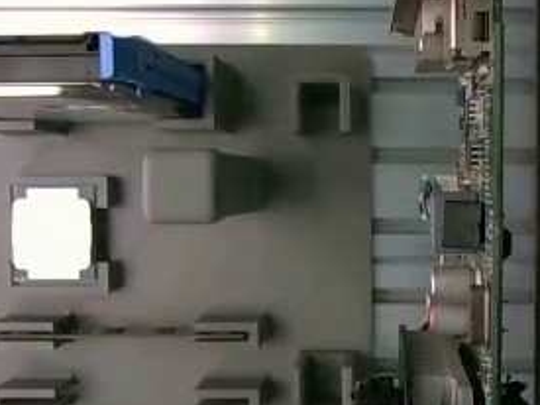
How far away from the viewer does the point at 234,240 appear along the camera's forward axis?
443mm

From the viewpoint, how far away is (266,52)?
0.439m

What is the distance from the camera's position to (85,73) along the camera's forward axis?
0.298 meters

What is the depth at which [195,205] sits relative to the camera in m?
0.302

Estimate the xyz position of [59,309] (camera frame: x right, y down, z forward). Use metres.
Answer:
(-0.116, 0.060, 0.459)

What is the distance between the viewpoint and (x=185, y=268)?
1.471 feet

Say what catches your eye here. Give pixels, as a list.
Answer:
- gpu (484, 156)

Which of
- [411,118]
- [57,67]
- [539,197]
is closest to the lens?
[57,67]

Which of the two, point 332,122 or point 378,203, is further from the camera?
point 378,203

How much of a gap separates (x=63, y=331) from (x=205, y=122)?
14.1 centimetres

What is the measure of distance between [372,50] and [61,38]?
0.621 ft

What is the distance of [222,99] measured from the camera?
41.6 centimetres

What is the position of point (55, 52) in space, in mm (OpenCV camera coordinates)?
(-78, -56, 300)

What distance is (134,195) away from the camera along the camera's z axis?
451 mm

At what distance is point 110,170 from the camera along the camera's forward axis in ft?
1.486

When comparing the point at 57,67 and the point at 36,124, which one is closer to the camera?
the point at 57,67

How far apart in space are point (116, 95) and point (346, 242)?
16.9 centimetres

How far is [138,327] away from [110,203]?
0.233ft
